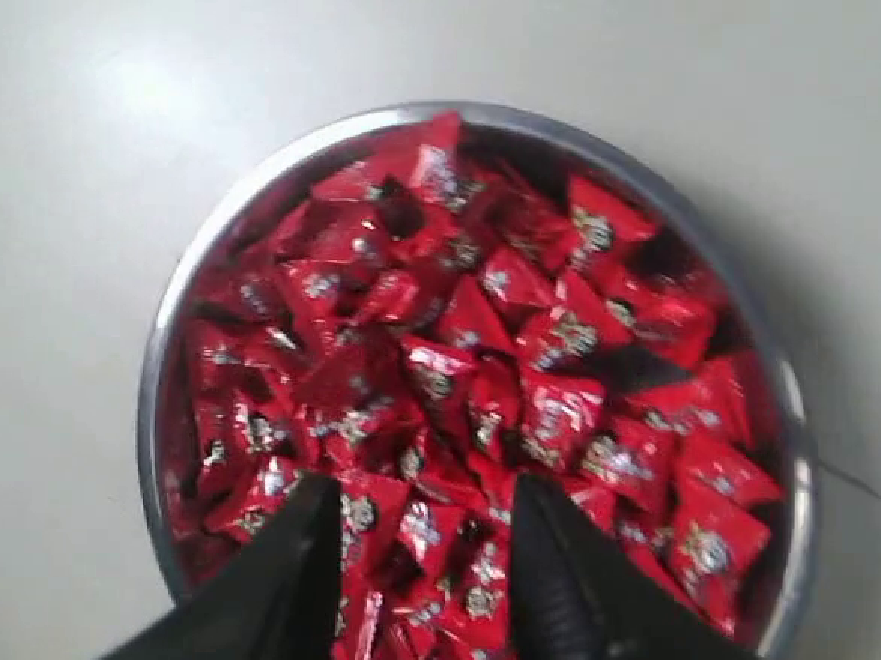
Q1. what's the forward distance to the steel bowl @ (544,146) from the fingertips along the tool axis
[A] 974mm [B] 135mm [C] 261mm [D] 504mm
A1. [B]

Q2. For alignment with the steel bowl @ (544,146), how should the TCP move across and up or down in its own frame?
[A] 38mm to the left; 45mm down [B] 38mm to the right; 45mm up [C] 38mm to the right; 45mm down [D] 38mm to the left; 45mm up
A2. [B]

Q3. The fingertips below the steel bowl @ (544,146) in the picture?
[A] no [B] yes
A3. [B]

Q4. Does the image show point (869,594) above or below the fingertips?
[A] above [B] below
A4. [B]

